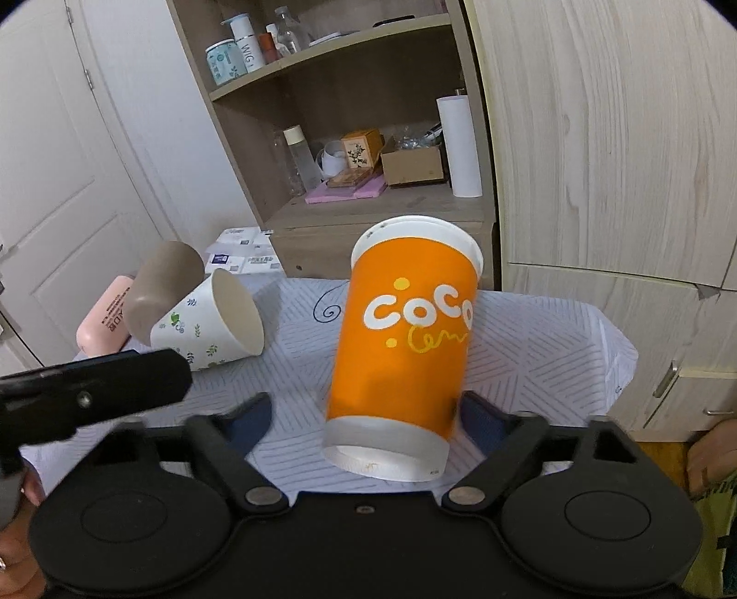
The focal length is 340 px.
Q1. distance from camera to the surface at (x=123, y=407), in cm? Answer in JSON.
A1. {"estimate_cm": 8.1}

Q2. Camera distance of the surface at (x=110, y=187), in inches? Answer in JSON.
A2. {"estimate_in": 40.1}

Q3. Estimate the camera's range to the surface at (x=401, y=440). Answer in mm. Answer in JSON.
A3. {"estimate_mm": 133}

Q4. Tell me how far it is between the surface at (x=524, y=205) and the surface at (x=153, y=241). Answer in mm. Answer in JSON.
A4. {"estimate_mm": 1429}

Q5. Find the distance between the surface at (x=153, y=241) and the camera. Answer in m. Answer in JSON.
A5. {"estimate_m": 1.259}

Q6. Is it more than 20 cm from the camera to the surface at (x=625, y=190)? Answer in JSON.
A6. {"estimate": true}

